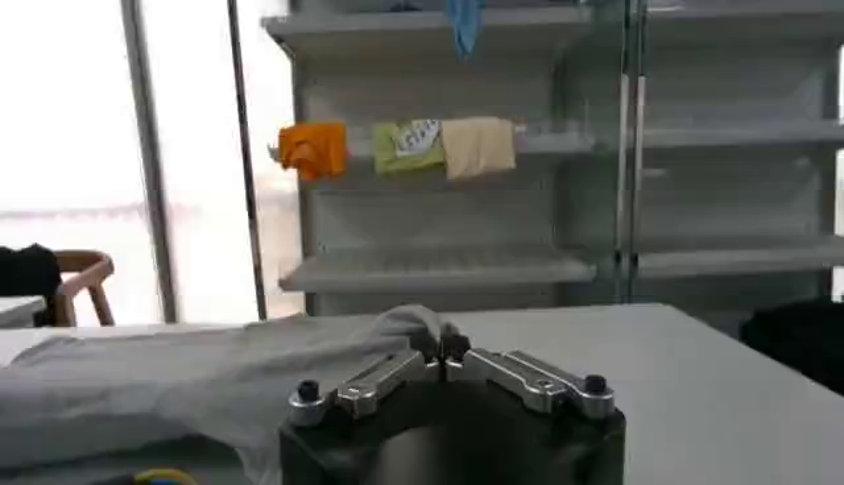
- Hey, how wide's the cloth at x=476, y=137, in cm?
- 18.7 cm
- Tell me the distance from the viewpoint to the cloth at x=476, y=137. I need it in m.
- 1.183 m
